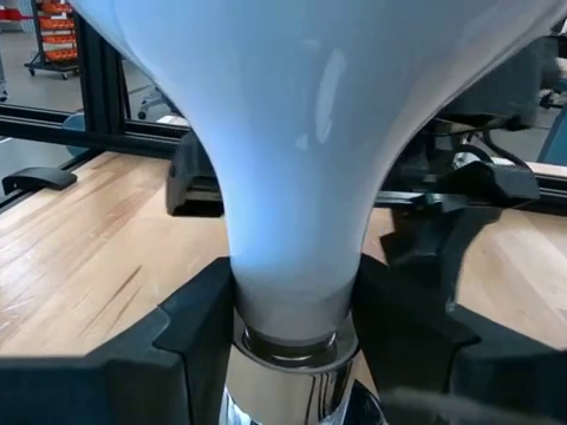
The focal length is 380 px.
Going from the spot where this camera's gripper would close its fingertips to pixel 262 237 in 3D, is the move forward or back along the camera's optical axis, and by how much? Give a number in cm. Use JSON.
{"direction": "back", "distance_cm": 3.0}

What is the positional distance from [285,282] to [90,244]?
0.724ft

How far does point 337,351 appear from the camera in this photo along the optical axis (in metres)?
0.098

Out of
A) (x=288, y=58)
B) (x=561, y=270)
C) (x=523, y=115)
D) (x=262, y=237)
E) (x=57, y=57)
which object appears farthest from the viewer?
(x=57, y=57)

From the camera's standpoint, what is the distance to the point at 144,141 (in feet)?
1.357

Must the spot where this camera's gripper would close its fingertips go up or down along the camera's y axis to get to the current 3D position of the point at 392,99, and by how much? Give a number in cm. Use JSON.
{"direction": "up", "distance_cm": 3.6}

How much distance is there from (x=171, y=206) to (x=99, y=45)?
29.9 cm

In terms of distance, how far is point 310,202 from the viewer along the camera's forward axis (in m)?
0.073

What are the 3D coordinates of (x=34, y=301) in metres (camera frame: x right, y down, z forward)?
(-0.138, 0.049, 0.203)

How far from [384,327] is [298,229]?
0.029m

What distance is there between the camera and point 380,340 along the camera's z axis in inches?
3.36

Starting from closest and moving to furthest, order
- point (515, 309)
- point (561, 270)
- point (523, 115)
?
point (523, 115) < point (515, 309) < point (561, 270)

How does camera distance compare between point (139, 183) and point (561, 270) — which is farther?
point (139, 183)

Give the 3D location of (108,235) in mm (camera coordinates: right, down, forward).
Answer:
(-128, 17, 272)

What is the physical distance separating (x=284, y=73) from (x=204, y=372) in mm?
56

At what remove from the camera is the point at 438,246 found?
0.633 ft

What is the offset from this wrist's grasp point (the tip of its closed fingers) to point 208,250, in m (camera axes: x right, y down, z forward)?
(-0.057, 0.009, 0.163)

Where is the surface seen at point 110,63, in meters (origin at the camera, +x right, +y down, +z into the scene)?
(-0.179, -0.155, 0.386)

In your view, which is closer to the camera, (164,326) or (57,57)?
(164,326)

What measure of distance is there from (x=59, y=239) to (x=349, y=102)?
26.2 centimetres

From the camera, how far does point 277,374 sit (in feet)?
0.307

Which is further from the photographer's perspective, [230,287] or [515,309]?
[515,309]

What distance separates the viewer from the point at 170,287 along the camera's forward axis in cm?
23.0

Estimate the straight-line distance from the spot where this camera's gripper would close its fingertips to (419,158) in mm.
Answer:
109

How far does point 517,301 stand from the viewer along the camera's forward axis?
265 millimetres

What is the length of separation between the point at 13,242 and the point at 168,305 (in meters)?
0.238

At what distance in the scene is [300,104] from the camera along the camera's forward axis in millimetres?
61
